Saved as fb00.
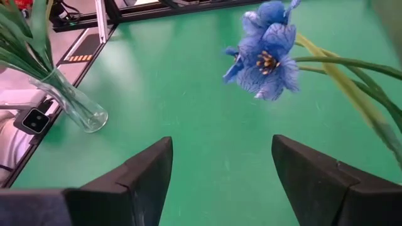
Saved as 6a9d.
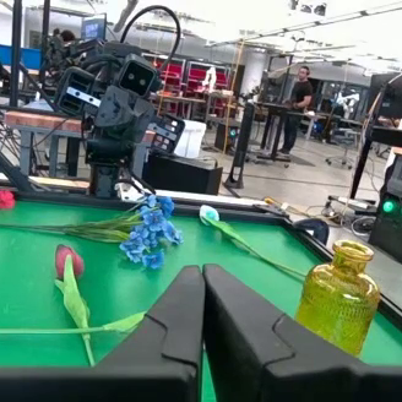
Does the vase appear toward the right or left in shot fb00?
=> Left
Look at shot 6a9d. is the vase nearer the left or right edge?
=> Right
